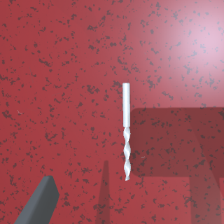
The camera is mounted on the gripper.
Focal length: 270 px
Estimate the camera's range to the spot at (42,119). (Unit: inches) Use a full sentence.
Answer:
Seen from the camera, the spot at (42,119) lies at a depth of 9 inches.
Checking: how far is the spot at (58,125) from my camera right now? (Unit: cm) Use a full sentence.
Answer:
The camera sees the spot at (58,125) at a depth of 23 centimeters.
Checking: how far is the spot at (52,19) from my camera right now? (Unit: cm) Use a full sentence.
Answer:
The spot at (52,19) has a depth from the camera of 22 centimeters.
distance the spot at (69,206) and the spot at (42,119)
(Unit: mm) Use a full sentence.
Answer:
The vector from the spot at (69,206) to the spot at (42,119) has a length of 74 millimeters.
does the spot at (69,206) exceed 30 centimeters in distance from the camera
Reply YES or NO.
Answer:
NO
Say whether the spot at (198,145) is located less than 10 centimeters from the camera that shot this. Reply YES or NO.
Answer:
NO
